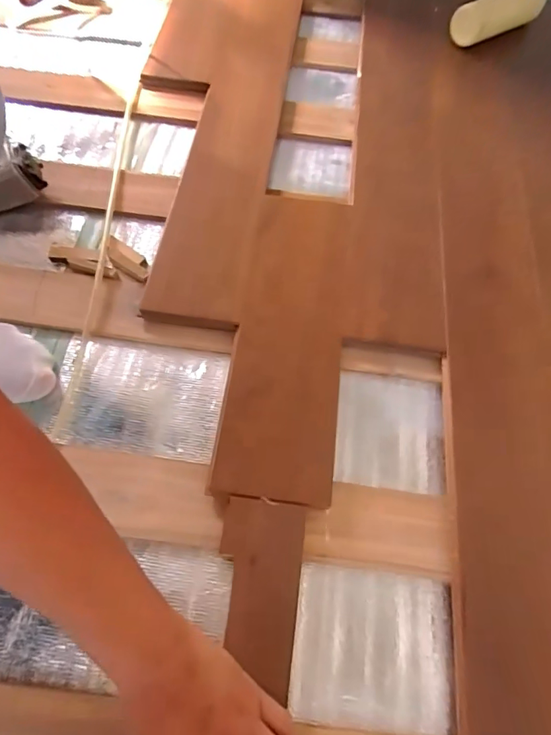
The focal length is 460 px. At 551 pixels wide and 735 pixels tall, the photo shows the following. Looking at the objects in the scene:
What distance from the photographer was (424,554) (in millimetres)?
455

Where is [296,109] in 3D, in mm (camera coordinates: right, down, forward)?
(36, -429, 747)

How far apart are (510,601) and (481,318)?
0.312 metres

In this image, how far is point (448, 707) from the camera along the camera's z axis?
0.410m

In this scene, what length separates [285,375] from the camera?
51.7 cm

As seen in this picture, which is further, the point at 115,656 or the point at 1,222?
the point at 1,222

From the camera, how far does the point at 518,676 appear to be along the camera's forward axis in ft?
1.469

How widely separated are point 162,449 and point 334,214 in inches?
15.08

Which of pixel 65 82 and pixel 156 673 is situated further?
pixel 65 82

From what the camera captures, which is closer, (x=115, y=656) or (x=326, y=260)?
(x=115, y=656)

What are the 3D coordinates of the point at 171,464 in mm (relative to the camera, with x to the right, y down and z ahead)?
(-109, 101, 483)

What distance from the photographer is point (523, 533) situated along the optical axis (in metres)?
0.491

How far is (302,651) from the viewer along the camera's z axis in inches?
16.55

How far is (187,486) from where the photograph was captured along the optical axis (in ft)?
1.548

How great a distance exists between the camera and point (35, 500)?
26.7 cm

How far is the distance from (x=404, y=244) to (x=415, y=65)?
1.440ft

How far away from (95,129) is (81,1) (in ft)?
1.117

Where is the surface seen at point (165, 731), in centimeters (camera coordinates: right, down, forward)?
(-7.8, 25.8, 33.5)

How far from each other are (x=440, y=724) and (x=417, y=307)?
410 millimetres

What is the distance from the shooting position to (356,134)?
0.715m

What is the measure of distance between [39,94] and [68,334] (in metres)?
0.477

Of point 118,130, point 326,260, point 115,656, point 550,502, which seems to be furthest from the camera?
point 118,130

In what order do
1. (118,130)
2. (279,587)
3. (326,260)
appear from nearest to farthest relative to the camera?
(279,587) → (326,260) → (118,130)
